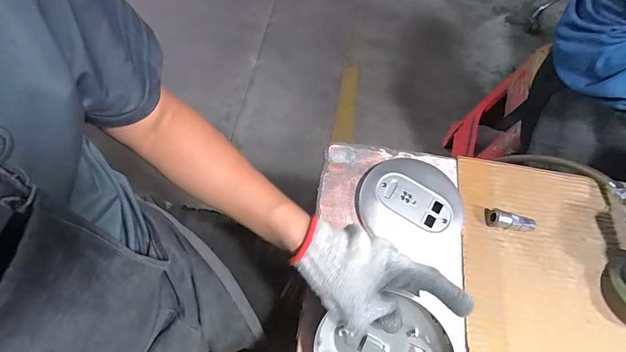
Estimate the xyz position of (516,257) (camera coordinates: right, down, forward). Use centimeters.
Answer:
(25.9, 10.4, 45.5)

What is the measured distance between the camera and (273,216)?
353 mm

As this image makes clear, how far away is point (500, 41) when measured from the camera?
148.2 centimetres

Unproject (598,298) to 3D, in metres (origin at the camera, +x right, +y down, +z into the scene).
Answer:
(0.347, 0.149, 0.434)

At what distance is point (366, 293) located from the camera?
12.75 inches

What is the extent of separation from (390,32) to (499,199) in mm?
1136

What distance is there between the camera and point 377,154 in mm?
508

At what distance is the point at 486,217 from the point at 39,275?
473 mm

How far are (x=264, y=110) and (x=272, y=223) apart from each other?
3.542ft

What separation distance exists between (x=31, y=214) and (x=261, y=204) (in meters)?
0.187

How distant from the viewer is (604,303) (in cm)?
43.3

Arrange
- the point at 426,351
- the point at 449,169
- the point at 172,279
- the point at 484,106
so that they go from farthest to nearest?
the point at 484,106
the point at 449,169
the point at 172,279
the point at 426,351

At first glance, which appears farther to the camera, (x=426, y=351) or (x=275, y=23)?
(x=275, y=23)

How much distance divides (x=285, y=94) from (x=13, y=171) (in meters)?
1.228

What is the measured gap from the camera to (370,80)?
4.421 ft

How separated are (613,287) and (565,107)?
0.346 metres

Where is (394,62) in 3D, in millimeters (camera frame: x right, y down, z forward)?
(300, -420, 1315)

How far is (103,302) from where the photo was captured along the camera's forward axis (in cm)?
29.9

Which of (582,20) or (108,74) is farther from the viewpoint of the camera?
(582,20)

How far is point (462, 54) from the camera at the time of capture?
4.445 feet

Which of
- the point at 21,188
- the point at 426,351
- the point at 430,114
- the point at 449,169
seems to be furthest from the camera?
the point at 430,114

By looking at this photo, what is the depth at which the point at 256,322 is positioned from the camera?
20.16 inches

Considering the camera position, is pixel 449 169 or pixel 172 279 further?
pixel 449 169
